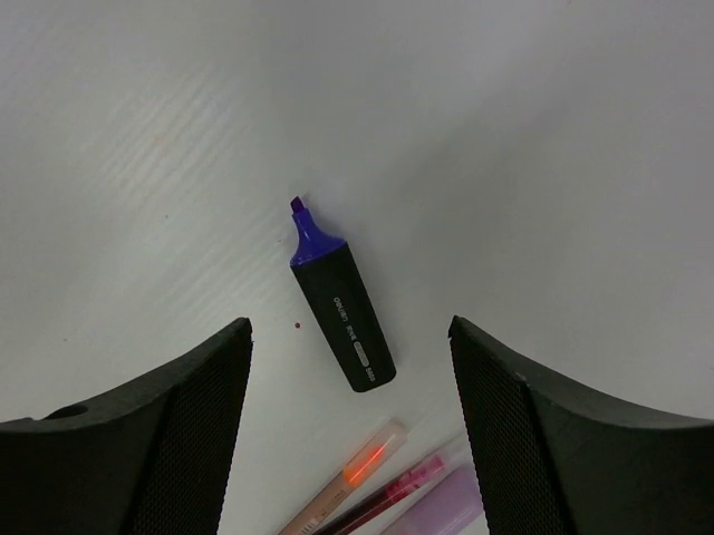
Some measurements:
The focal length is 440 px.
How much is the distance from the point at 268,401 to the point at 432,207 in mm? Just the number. 127
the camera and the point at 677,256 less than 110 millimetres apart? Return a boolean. False
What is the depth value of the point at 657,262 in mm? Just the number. 223
